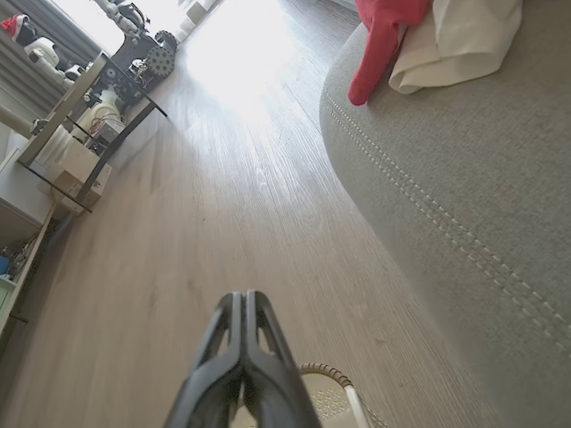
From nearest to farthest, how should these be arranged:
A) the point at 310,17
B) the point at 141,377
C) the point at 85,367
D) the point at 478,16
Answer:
the point at 478,16
the point at 141,377
the point at 85,367
the point at 310,17

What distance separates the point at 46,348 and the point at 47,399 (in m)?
0.336

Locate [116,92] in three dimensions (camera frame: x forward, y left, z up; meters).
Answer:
(3.353, 1.470, 1.057)

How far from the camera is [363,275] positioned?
0.675 m

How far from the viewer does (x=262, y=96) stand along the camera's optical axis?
146.7cm

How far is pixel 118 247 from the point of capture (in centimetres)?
158.1

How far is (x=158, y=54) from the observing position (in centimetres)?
304.8

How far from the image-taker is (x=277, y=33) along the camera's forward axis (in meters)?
1.789

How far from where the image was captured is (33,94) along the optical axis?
3443mm

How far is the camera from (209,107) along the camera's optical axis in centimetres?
183.3

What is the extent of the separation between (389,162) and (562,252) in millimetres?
130

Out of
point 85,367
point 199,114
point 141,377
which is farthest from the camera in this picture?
point 199,114

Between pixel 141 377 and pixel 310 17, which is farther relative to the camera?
pixel 310 17

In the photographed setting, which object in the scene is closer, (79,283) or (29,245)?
(79,283)

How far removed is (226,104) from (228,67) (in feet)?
1.361

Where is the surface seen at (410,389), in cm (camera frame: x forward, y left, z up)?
(51.2, -15.9, -22.6)

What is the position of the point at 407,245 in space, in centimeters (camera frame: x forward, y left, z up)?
(26.3, -7.7, -2.1)

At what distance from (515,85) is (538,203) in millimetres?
68

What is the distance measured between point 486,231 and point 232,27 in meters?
2.583

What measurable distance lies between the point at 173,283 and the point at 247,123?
2.092ft

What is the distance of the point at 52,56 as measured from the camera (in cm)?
290.2

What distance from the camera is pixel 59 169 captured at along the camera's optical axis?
6.974 feet

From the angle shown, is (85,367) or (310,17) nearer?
(85,367)
